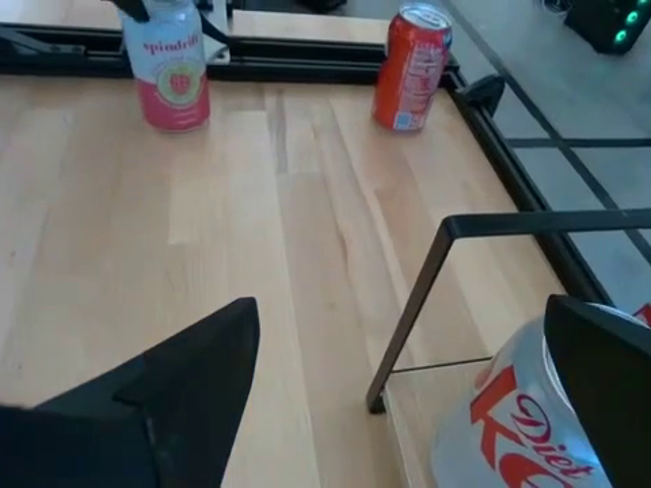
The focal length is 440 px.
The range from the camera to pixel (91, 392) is 2.6 in.
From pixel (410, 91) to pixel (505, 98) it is 75.7 in.
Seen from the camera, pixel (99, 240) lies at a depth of 14.3 in.
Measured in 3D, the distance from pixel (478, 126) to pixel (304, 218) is 9.9 in.
